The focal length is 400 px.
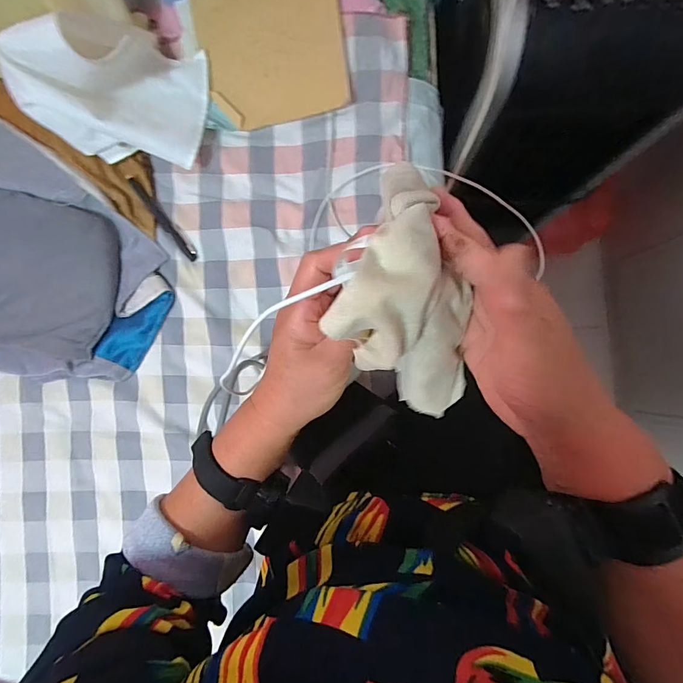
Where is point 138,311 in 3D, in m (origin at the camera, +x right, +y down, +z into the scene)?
(-0.273, -0.039, 0.521)

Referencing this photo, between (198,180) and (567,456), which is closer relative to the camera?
(567,456)

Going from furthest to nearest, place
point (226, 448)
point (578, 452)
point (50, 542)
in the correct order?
point (50, 542)
point (226, 448)
point (578, 452)

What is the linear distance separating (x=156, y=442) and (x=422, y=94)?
0.576 meters

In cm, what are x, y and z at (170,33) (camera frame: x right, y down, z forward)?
(-22.7, -40.3, 53.3)

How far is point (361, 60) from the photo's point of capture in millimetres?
524

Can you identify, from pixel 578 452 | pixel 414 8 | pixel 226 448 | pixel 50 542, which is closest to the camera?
pixel 578 452

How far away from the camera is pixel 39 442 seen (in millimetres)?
516

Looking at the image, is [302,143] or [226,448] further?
[302,143]

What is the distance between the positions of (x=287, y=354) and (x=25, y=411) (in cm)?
49.0

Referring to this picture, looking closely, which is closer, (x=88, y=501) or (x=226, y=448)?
(x=226, y=448)

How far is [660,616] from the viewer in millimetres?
214

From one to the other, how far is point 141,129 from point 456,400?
47.9 centimetres

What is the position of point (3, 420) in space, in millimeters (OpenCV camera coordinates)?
(-464, 108, 516)

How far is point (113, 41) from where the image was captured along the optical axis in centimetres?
45.9

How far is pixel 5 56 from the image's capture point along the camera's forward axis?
1.331 ft

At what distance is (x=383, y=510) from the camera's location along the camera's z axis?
1.159 feet

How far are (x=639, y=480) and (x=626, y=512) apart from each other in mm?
18

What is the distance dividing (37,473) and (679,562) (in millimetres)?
657

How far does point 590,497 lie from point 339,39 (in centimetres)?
56.2

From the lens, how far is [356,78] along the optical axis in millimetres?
523

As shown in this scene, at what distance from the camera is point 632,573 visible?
0.724 ft

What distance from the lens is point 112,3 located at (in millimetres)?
461
